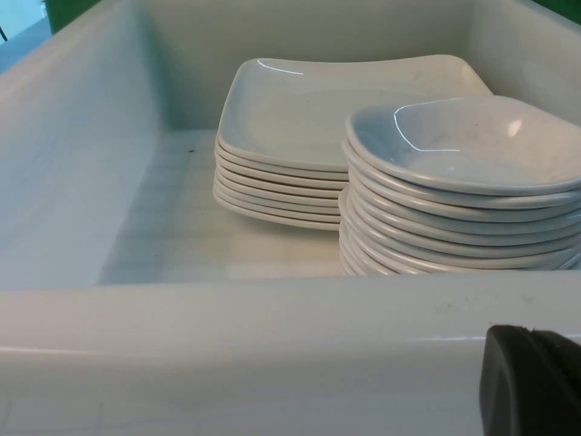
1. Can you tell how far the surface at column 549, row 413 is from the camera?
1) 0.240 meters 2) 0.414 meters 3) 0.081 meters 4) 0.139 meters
3)
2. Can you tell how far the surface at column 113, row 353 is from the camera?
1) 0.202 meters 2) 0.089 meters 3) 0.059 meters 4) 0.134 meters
4)
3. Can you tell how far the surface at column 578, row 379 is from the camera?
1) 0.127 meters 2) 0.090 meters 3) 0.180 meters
2)
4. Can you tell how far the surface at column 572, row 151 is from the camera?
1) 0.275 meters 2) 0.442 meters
1)
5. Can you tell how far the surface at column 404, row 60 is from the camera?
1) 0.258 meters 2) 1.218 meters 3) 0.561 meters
3)
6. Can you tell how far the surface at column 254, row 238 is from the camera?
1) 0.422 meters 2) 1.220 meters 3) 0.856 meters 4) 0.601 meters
1)
